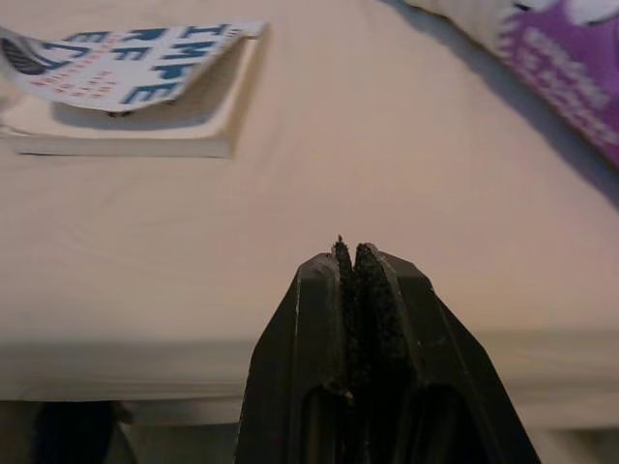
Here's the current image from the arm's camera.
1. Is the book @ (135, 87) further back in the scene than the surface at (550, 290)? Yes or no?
yes
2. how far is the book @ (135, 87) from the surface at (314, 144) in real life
roughly 14.4 cm
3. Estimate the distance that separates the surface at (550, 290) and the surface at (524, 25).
roughly 15.4 cm
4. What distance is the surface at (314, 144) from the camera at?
roughly 28.7 cm
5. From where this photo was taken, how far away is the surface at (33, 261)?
roughly 27.1 cm
